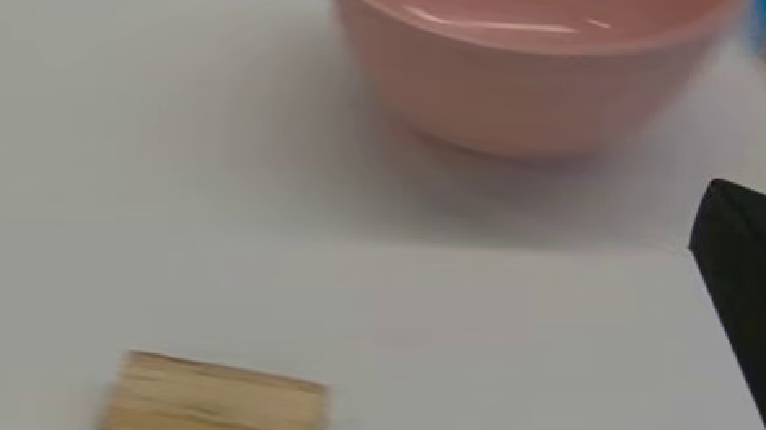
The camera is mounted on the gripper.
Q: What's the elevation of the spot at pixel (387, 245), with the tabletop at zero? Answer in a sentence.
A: Its height is 0.0 cm.
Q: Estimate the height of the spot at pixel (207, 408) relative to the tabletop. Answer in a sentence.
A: Its height is 1.5 cm.
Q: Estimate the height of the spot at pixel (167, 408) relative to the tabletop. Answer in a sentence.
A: Its height is 1.5 cm.
